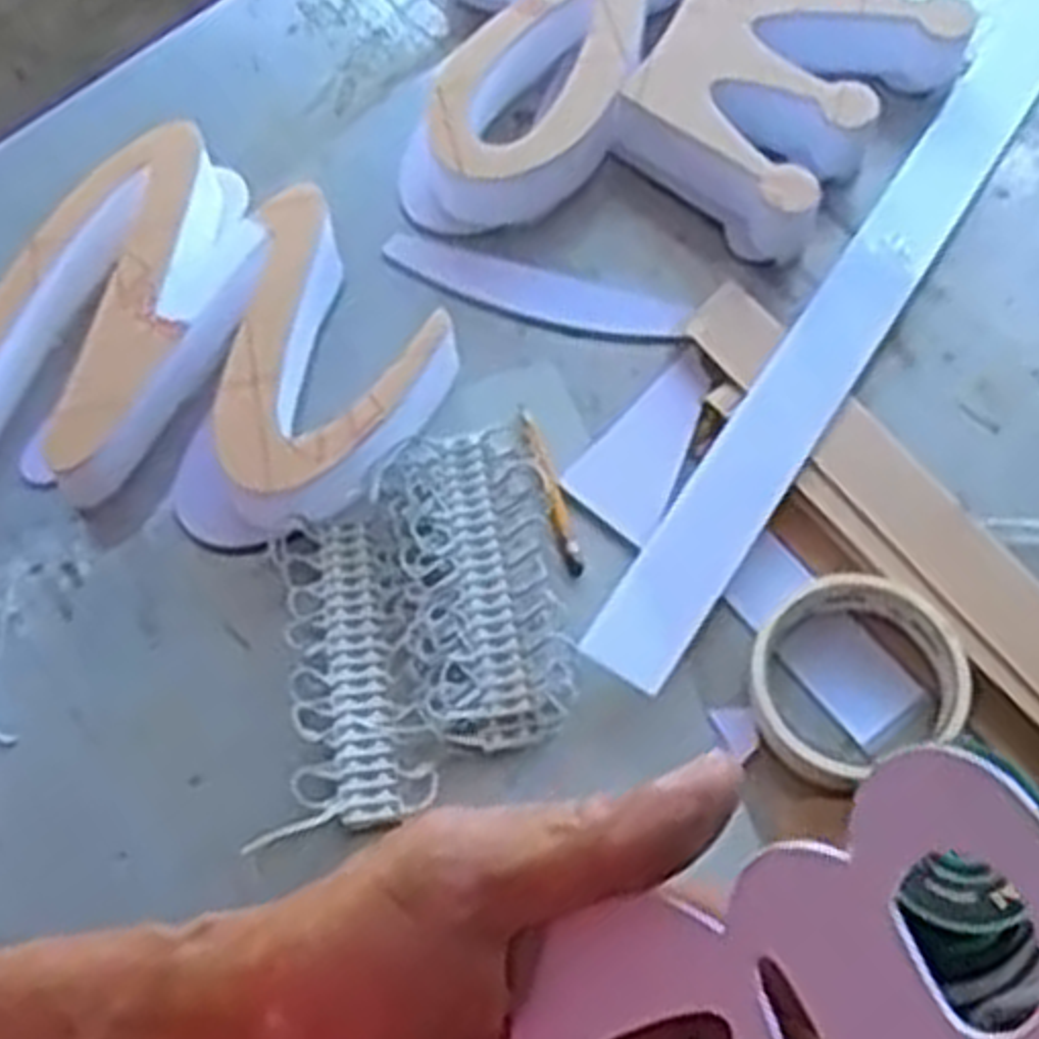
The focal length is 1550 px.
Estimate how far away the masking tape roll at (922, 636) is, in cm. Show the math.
Endpoints: (748, 683), (973, 683)
Actual size ≈ 9.6 cm
Size in the image = 973 - 748 = 225 px
Distance from the camera = focal length * actual size / size in the image = 1550 * 9.6 / 225 = 66.1 cm
